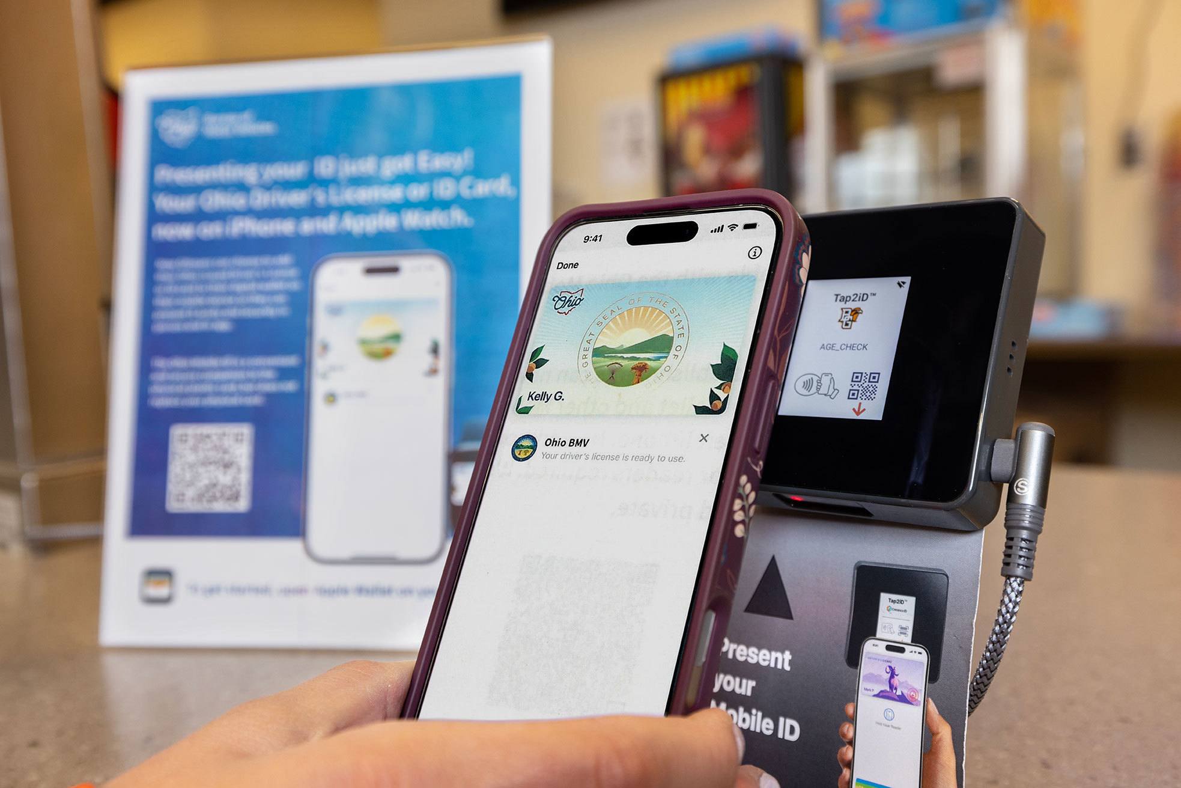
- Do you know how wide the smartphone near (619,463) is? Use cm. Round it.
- 8 cm
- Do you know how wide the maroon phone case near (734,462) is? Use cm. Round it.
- 7 cm
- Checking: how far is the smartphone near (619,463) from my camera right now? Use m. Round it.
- 0.34 m
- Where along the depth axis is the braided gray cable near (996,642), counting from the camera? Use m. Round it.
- 0.33 m
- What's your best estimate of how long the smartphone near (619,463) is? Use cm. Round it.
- 16 cm
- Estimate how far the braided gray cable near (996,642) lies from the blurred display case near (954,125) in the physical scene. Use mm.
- 1699 mm
